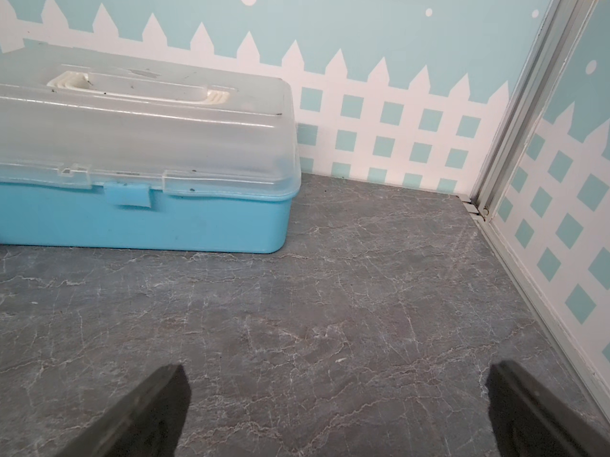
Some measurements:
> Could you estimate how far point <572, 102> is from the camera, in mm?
roughly 337 millimetres
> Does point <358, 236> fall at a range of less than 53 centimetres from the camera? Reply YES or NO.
YES
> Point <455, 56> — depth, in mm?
roughly 429 millimetres
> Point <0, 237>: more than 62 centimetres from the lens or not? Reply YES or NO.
NO
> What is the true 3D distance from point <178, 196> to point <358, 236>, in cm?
roughly 19.5 centimetres
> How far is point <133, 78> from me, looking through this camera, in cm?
roughly 30.3 centimetres
